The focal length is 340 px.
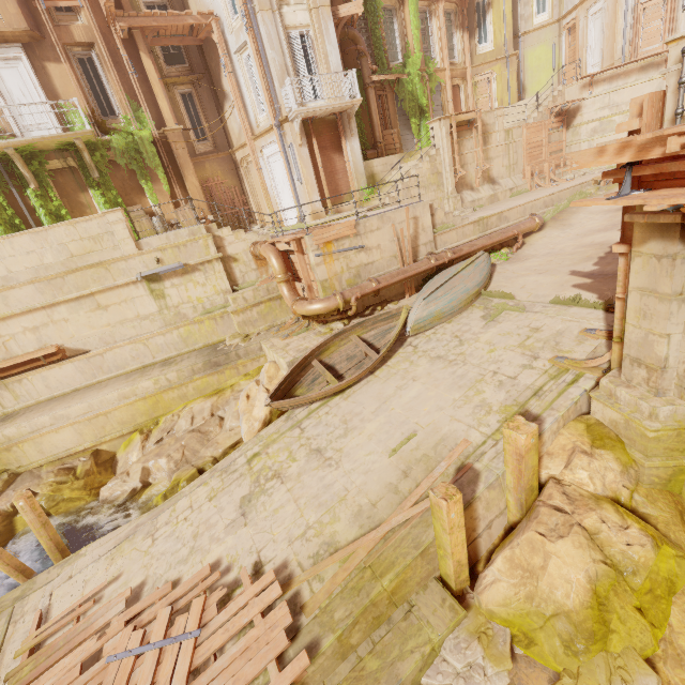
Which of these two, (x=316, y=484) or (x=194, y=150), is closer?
(x=316, y=484)

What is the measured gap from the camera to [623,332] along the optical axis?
20.4 ft

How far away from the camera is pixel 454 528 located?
544cm

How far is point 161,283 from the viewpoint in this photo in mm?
13164

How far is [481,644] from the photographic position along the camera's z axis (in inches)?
209

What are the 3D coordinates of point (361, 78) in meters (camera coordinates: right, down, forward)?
(1.02, -14.31, 18.58)

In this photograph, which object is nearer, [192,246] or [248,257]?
[192,246]

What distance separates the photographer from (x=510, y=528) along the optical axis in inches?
266

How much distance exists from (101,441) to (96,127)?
1373 centimetres

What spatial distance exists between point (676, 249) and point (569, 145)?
21.5m

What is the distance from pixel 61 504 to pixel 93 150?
47.5 feet

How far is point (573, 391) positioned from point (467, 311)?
16.3 ft

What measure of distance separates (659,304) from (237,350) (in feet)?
38.5

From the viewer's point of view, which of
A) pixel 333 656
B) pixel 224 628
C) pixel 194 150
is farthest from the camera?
pixel 194 150

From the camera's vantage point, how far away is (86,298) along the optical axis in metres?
12.5

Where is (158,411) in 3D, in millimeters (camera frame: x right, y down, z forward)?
(-6687, 2515, 12477)

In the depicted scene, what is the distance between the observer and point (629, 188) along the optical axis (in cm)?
489

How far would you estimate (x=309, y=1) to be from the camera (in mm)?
14898

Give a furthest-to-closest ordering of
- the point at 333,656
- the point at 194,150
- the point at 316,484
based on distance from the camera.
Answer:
the point at 194,150
the point at 316,484
the point at 333,656

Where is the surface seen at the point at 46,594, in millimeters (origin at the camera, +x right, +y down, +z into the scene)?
(-7027, 5985, 8133)

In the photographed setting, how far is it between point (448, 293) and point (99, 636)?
1212cm

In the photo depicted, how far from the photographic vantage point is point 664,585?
17.1 feet
